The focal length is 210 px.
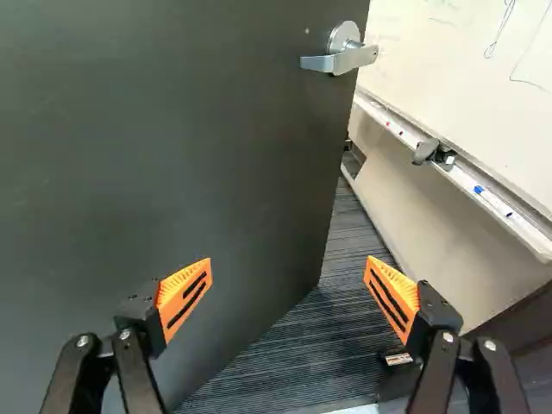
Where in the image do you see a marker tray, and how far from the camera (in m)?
[456, 172], 0.663 m

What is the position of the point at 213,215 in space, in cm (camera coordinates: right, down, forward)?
(-14.0, -0.4, 41.1)

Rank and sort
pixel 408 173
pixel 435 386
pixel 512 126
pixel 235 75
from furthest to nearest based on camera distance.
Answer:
pixel 408 173 → pixel 512 126 → pixel 235 75 → pixel 435 386

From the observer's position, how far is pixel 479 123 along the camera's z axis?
0.60 m

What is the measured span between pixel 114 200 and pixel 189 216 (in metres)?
0.12

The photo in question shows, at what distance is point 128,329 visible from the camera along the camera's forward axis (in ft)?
0.33

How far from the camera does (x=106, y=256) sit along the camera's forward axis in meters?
0.32

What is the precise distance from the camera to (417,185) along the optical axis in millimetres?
1051

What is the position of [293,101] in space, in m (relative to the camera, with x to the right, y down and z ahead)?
(0.020, -0.219, 0.386)

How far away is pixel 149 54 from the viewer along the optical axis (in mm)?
229

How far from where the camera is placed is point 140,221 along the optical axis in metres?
0.33

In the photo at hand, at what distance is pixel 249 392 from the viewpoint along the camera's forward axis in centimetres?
79.6

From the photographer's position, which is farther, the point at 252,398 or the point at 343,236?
the point at 343,236

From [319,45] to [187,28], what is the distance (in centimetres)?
23.0

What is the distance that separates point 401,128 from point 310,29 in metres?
0.74

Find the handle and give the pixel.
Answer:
(340, 58)

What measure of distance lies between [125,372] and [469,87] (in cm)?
94.9

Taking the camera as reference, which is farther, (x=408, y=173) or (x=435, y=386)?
(x=408, y=173)

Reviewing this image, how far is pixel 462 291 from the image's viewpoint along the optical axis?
2.745 feet
